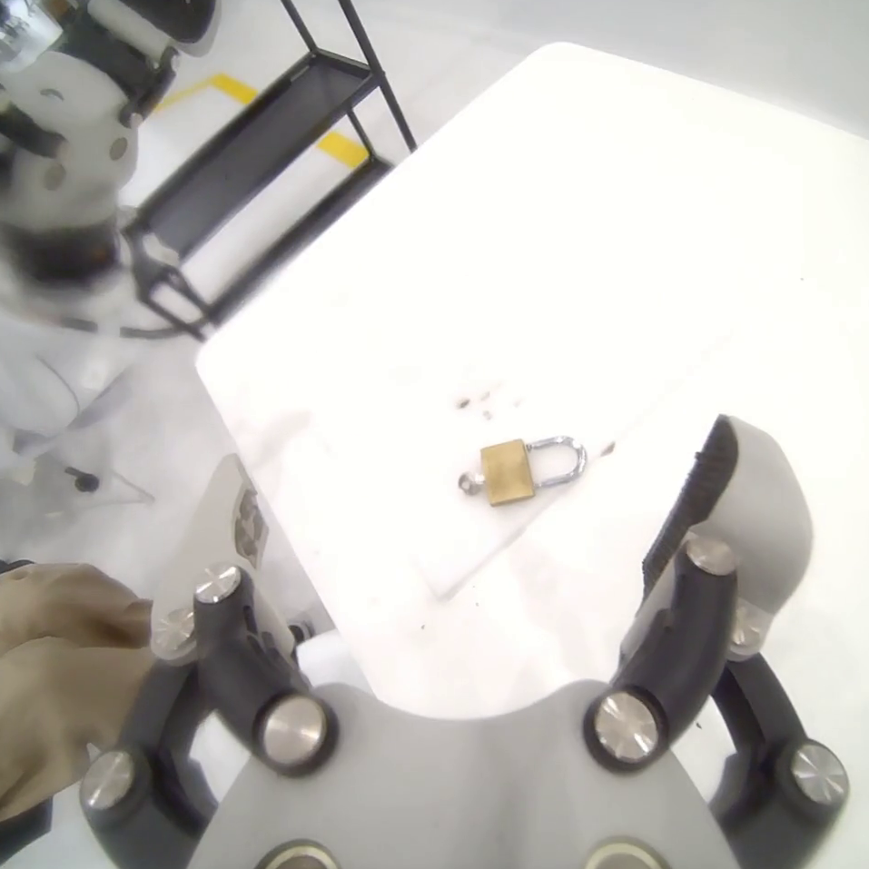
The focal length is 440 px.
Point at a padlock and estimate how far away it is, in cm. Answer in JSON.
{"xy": [505, 477], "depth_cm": 32.4}
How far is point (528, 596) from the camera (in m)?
0.298
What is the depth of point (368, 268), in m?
0.465
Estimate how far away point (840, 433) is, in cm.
27.3
